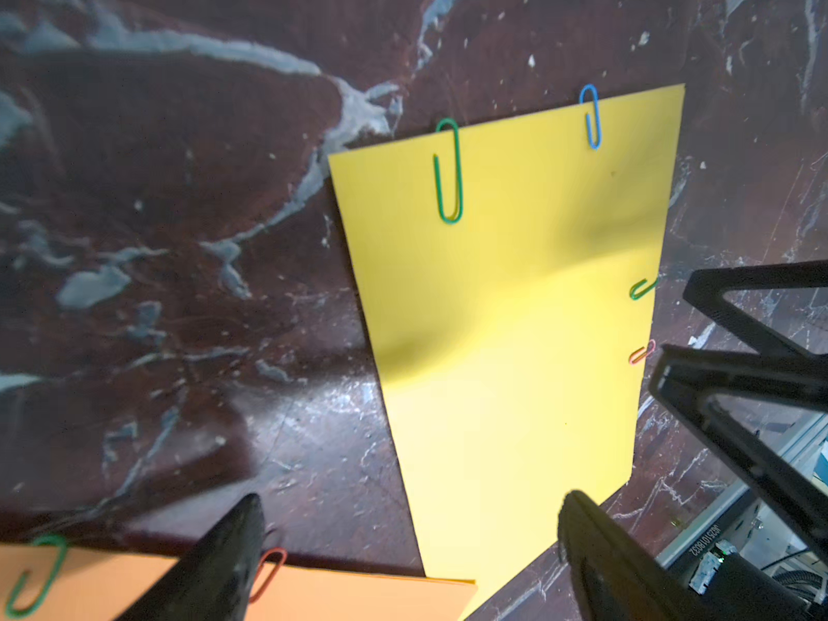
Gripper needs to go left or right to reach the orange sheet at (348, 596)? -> Compared with the jaws, the orange sheet at (348, 596) is off to the left.
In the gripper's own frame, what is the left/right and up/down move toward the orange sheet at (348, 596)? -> The sideways and vertical offset from the gripper's axis to the orange sheet at (348, 596) is 2.6cm left and 6.8cm down.
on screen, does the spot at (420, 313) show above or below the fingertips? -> In the picture, the spot at (420, 313) is above the fingertips.
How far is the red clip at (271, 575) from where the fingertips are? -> The distance separating the red clip at (271, 575) from the fingertips is 6.2cm.
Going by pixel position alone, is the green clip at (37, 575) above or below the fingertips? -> The green clip at (37, 575) appears below the fingertips in the picture.
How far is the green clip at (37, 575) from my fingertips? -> The distance separating the green clip at (37, 575) from the fingertips is 9.4cm.
